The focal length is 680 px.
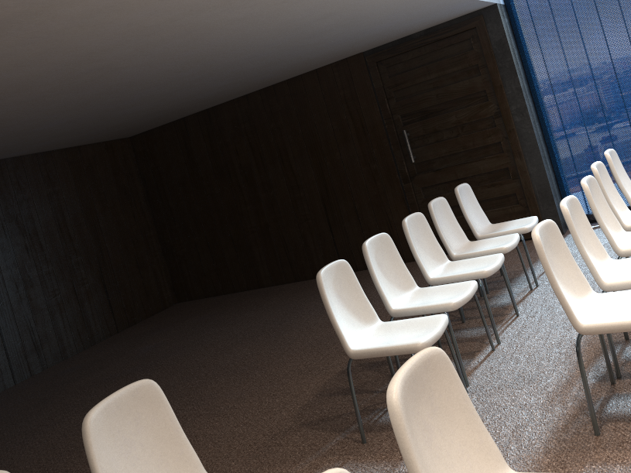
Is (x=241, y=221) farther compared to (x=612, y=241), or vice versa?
(x=241, y=221)

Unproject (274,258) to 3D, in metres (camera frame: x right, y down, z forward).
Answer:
(-0.53, 0.27, 8.83)

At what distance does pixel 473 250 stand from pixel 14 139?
4.51 meters

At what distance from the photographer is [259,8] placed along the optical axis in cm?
403

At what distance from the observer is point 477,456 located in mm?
2011

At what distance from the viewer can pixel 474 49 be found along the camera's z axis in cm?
690

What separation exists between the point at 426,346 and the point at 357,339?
0.45 m

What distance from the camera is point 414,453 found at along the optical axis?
175 centimetres

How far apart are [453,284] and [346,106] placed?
12.8 feet

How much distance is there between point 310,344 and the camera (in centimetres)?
579

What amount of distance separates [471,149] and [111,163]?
192 inches

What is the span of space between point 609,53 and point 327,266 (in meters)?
4.34

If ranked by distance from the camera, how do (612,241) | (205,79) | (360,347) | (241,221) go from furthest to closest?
1. (241,221)
2. (205,79)
3. (612,241)
4. (360,347)

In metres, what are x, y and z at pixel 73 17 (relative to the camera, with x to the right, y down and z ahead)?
(-1.16, -1.04, 3.14)

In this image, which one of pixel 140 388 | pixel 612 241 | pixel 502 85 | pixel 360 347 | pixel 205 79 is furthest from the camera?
pixel 502 85

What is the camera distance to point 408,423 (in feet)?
5.84

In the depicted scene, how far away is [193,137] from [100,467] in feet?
23.1

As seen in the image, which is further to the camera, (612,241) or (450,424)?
(612,241)

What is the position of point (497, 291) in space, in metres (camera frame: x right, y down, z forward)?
(1.50, 0.44, 5.67)

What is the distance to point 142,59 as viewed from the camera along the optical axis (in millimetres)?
4543

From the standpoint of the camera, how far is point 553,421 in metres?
3.30

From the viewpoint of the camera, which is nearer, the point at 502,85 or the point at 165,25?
the point at 165,25

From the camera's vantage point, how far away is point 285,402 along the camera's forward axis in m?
4.61
